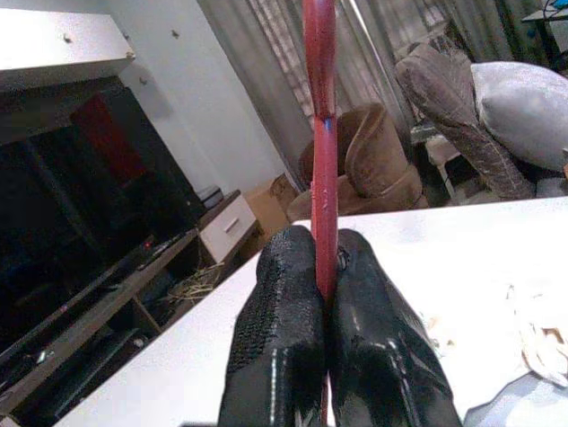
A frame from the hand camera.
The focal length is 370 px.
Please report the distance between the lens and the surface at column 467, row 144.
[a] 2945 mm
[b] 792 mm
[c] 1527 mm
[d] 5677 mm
b

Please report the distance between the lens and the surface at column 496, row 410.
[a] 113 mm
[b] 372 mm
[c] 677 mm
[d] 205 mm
d

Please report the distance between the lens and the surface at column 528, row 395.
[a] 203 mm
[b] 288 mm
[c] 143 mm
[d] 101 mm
a

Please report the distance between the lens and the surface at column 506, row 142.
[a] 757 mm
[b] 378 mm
a

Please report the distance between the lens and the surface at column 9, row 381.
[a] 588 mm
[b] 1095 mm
b

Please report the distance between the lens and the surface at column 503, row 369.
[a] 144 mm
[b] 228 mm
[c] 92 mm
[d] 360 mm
b

